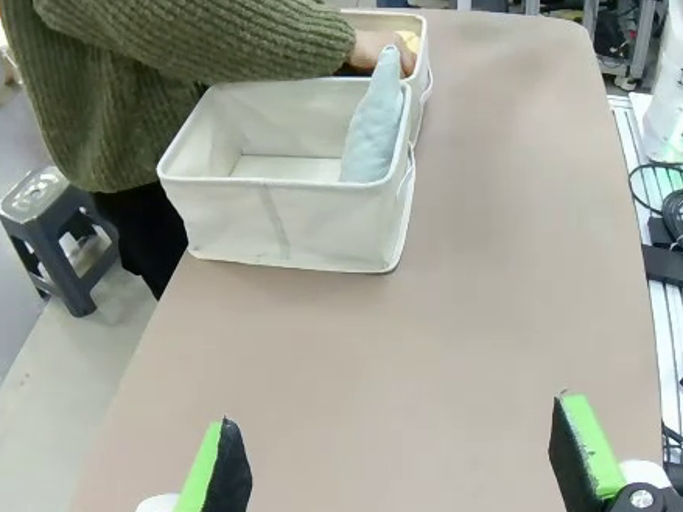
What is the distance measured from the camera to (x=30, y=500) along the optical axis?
4.470ft

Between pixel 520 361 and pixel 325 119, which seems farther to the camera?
pixel 325 119

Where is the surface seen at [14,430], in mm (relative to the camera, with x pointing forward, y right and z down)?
(1524, -1035, 550)

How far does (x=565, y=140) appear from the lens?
0.817 meters

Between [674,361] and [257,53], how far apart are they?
0.697 meters

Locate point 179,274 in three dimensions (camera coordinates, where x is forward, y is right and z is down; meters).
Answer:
(0.706, -0.208, 0.024)

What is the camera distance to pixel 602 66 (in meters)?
2.436

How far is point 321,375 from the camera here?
594 mm

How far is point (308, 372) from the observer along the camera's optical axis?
0.599 meters

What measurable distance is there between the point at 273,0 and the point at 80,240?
5.308 ft

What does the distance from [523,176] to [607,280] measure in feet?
0.678

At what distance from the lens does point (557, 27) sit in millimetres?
1065

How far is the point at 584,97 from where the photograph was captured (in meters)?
0.890

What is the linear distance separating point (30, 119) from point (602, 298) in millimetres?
3180

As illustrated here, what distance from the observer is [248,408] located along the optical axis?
0.577 meters

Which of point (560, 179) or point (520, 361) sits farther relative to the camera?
point (560, 179)

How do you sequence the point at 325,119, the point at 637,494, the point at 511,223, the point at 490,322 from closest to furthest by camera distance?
the point at 637,494 → the point at 490,322 → the point at 511,223 → the point at 325,119
